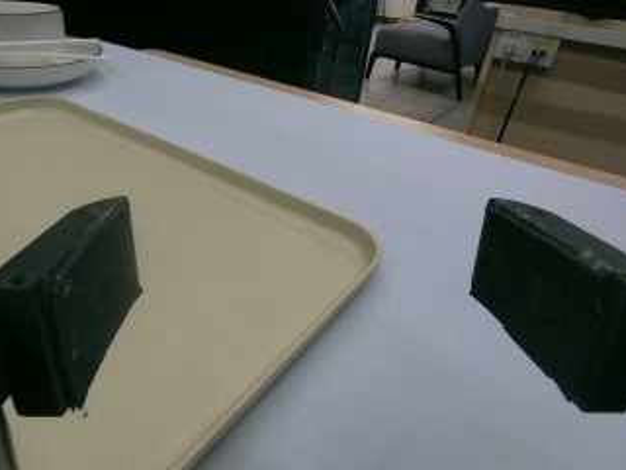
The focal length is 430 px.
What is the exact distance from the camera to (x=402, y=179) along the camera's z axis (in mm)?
363

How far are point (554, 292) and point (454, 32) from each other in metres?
3.261

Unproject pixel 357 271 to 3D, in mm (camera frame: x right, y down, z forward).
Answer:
(25, 21, 246)

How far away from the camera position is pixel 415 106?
9.399ft

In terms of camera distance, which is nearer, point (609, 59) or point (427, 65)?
point (609, 59)

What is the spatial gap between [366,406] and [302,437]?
0.031 meters

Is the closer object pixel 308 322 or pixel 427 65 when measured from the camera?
pixel 308 322

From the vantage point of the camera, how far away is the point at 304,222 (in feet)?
0.921

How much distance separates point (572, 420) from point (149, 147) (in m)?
0.328

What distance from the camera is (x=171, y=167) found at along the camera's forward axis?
0.324 meters

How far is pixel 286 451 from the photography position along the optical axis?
0.155 meters

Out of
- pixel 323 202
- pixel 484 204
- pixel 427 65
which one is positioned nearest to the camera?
pixel 323 202

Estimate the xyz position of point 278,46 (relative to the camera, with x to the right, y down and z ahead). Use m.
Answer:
(-0.123, -0.665, 1.487)

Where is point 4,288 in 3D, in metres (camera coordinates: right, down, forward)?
(-0.047, 0.008, 0.061)

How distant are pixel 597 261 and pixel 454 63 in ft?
10.624

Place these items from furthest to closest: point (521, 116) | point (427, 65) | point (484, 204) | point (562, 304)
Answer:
point (427, 65), point (521, 116), point (484, 204), point (562, 304)

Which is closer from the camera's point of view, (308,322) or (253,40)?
(308,322)

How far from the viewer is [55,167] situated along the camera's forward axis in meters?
0.305

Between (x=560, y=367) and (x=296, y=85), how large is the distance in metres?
1.597

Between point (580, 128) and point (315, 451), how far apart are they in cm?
151.8

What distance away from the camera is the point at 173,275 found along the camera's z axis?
0.735 feet

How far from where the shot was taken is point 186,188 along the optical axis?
301mm

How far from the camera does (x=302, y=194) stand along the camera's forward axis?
0.318 m
